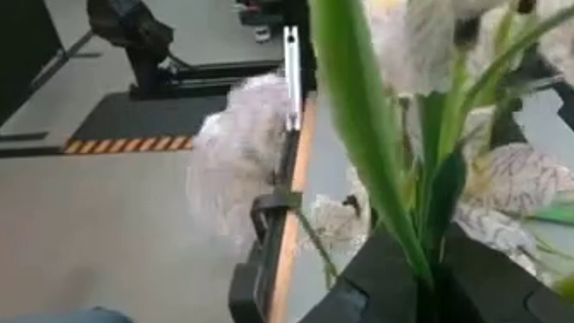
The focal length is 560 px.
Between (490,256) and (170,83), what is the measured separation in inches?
33.88

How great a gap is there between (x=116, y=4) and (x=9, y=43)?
90.39 inches

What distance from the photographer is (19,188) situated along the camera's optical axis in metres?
2.282

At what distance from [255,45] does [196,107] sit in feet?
1.981

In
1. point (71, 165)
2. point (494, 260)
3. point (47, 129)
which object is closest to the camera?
point (494, 260)

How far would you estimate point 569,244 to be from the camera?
1.741 ft

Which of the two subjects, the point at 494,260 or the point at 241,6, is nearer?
the point at 494,260

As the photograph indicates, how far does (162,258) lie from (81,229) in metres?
0.360

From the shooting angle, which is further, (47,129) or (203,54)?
(203,54)

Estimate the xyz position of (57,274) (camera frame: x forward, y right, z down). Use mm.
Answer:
(1872, -700, 347)

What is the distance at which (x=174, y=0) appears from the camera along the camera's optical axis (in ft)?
12.110

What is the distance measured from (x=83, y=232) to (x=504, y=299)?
2075 millimetres

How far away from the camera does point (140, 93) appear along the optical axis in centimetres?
91.3

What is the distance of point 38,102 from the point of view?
9.360 ft

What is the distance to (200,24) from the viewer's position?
3.324 meters

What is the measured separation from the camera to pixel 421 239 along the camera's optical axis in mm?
89

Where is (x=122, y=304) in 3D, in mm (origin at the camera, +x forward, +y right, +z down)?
(1729, -466, 415)

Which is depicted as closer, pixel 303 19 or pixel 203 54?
pixel 303 19

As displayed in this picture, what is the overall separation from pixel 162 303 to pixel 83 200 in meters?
0.645

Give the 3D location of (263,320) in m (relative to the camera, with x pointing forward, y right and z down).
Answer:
(0.518, -0.018, 0.143)

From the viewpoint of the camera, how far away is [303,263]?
0.580 metres

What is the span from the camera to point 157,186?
7.069 feet

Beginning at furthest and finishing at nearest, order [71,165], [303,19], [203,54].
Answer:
[203,54] > [71,165] > [303,19]
